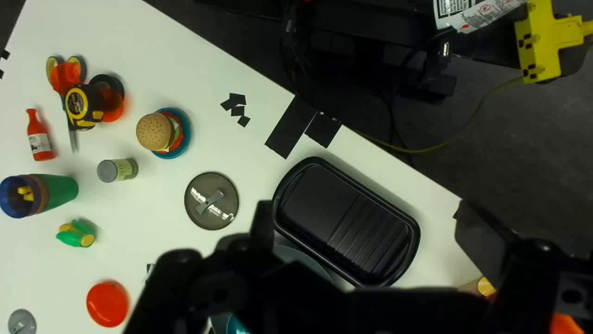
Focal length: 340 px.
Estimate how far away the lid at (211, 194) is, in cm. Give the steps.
True size ≈ 11.2 cm
Edges: (211, 172), (211, 229)
Size in the image = 229 − 172 = 57 px
Distance from the camera = focal length × true size ÷ size in the image = 340 × 11.2 ÷ 57 = 66.8 cm
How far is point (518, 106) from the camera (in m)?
1.244
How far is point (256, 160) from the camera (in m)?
0.637
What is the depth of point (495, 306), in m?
0.079
